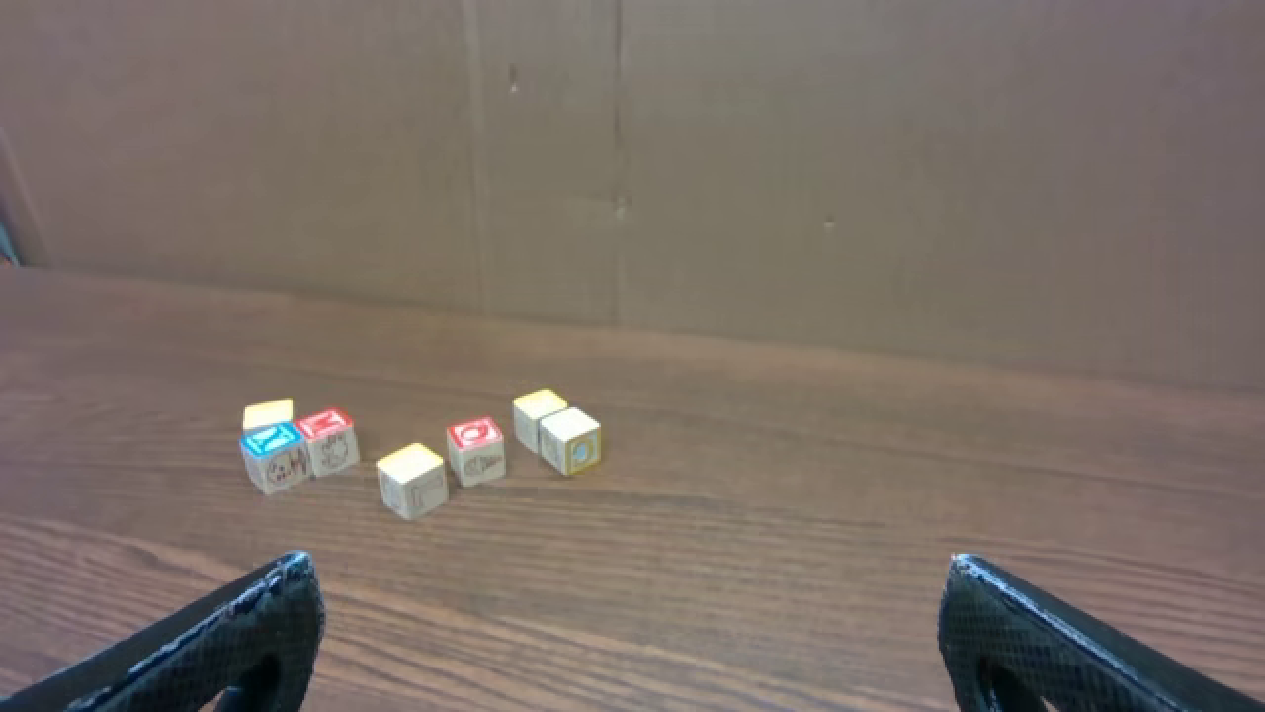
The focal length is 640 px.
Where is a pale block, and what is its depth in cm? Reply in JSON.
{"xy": [410, 477], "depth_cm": 37.7}
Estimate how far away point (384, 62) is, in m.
0.61
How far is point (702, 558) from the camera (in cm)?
36.0
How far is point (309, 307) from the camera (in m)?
0.70
